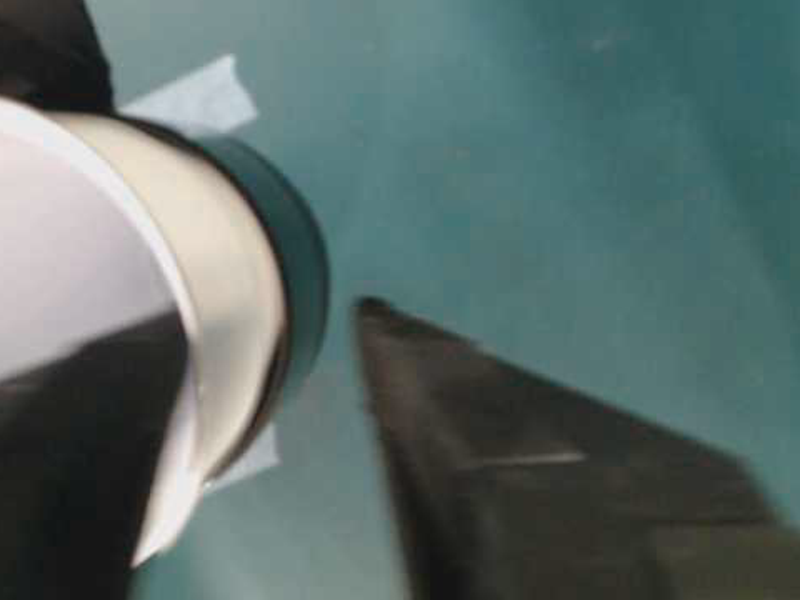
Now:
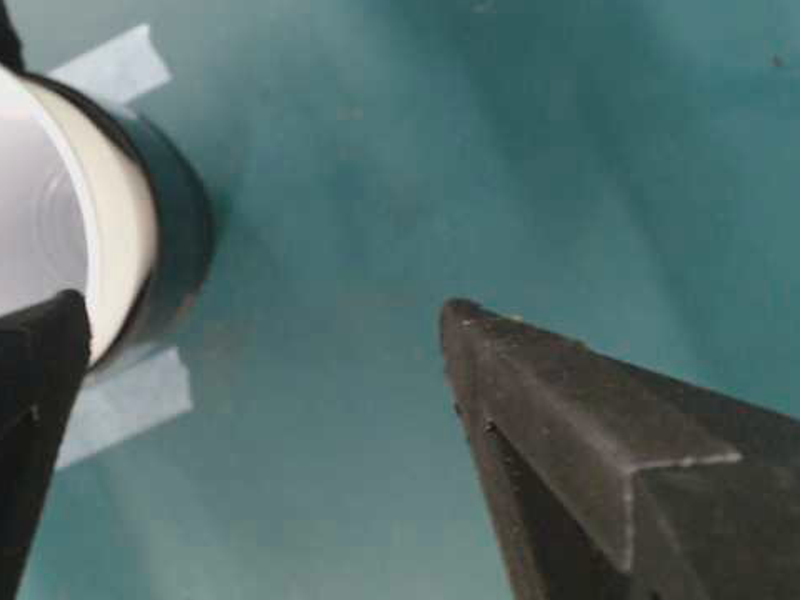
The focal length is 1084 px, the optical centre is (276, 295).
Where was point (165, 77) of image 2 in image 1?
[251, 114]
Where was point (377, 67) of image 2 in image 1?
[482, 109]
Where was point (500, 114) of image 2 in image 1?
[615, 163]
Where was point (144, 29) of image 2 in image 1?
[228, 60]
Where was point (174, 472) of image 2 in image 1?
[256, 527]
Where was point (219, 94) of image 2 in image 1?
[309, 133]
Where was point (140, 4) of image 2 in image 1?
[226, 33]
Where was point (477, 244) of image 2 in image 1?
[584, 301]
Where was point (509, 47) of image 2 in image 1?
[627, 91]
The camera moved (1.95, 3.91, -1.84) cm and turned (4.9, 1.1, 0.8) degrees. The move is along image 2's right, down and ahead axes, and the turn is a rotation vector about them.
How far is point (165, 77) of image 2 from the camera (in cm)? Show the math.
In image 1: (251, 114)
Lens distortion: small
Corrected for the turn = (251, 114) rotated by (-4.9, -1.1, -0.8) degrees = (229, 209)
Shift in y = 209 - 77 = 132 px
Pixels from centre = 209 - 295 = -86 px
Depth = (focal length × move down - pixels from centre × move ahead) / shift = (1084 × 3.91 - (-86) × (-1.84)) / 132 = (4238.44 - 158.24) / 132 = 4080.2 / 132 = 30.9 cm
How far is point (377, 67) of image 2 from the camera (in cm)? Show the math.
In image 1: (482, 109)
Lens distortion: small
Corrected for the turn = (482, 109) rotated by (-4.9, -1.1, -0.8) degrees = (456, 201)
Shift in y = 201 - 67 = 134 px
Pixels from centre = 201 - 295 = -94 px
Depth = (focal length × move down - pixels from centre × move ahead) / shift = (1084 × 3.91 - (-94) × (-1.84)) / 134 = (4238.44 - 172.96) / 134 = 4065.48 / 134 = 30.3 cm
